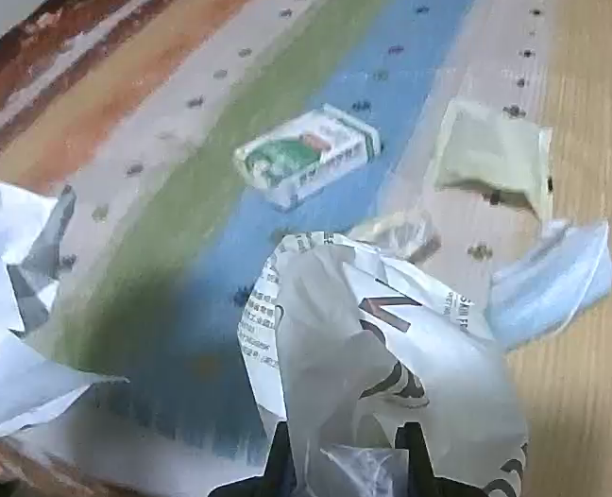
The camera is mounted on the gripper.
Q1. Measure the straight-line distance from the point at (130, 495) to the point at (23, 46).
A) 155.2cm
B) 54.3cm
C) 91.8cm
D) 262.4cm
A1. C

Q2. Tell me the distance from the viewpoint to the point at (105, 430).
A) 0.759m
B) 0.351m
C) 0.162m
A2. B

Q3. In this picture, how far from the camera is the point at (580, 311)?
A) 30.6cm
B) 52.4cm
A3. A

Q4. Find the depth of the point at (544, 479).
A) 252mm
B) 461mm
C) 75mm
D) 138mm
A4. A

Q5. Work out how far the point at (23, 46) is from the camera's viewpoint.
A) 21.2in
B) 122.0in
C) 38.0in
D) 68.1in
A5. C

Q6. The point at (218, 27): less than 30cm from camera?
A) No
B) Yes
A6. A

